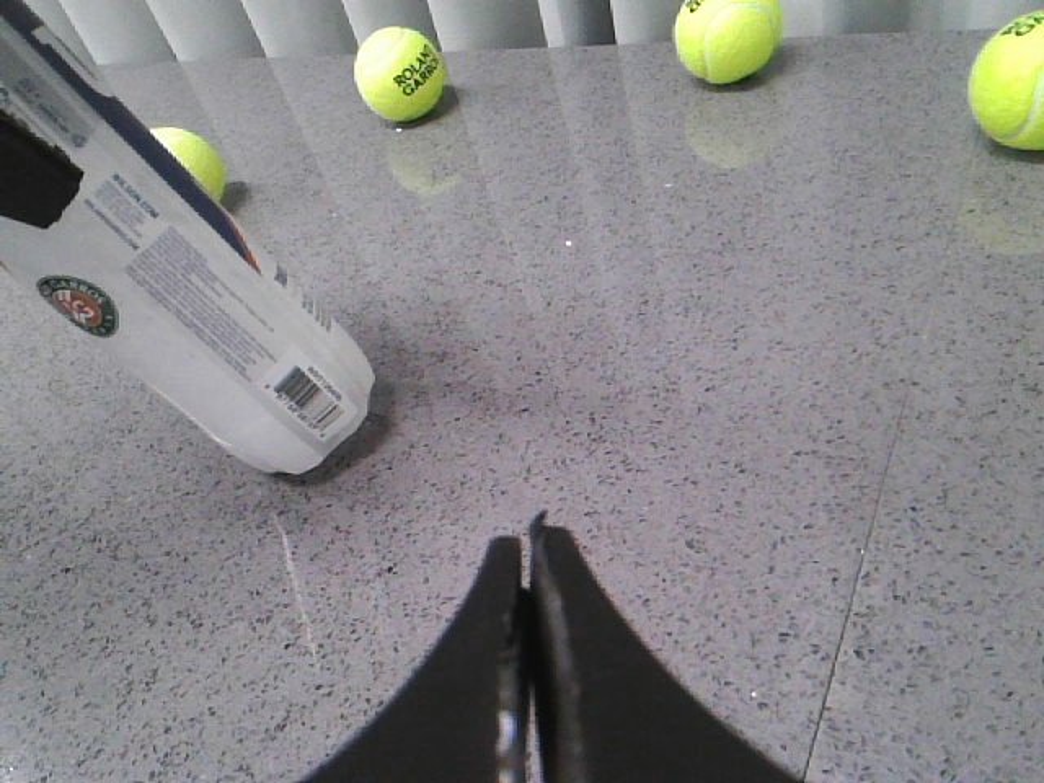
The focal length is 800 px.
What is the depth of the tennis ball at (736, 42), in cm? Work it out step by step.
Physical size ≈ 6.2 cm
Endpoints: (676, 42), (777, 42)
Size in the image = 777 − 676 = 101 px
Distance = focal length × physical size ÷ size in the image = 800 × 6.2 ÷ 101 = 49.1 cm
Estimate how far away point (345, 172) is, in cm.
58.9
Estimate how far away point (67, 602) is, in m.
0.342
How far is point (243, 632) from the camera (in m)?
0.305
